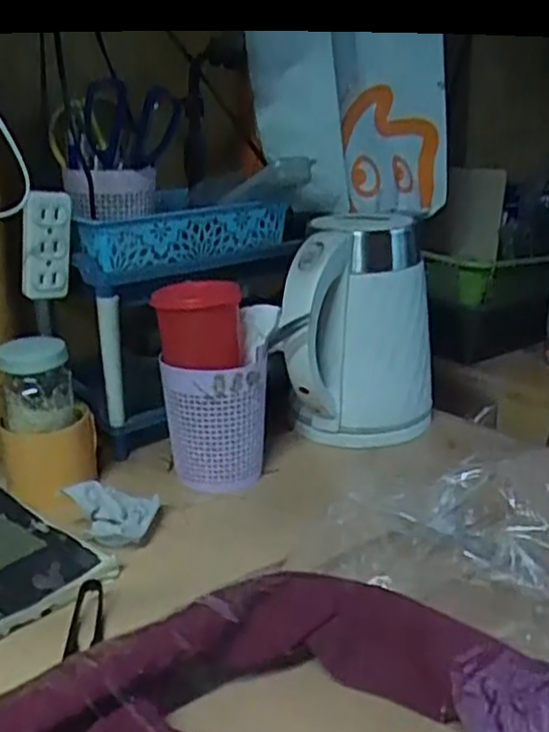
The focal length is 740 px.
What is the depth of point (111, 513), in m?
0.585
